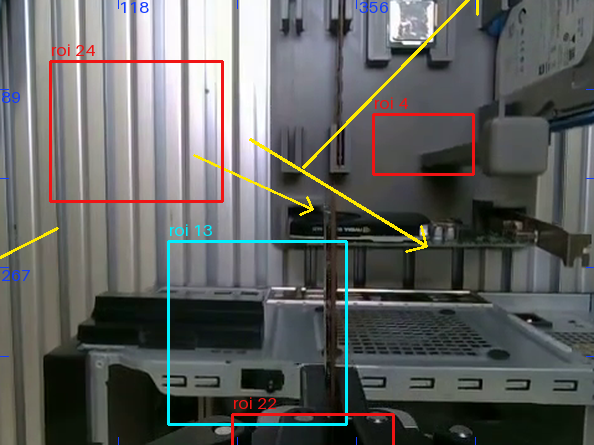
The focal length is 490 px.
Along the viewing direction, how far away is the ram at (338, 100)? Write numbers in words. Thirty-seven centimetres.
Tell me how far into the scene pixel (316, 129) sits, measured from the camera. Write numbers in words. Thirty-eight centimetres.
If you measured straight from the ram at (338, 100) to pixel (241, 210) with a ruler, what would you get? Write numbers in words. Eleven centimetres.
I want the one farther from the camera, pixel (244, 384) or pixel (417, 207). Pixel (417, 207).
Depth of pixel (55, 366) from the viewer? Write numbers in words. Twenty-two centimetres.
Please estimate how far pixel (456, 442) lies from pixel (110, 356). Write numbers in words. Seventeen centimetres.
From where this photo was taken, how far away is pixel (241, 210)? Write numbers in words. Thirty-nine centimetres.
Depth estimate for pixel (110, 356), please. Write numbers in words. Twenty-three centimetres.
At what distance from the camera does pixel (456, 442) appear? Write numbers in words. Ten centimetres.
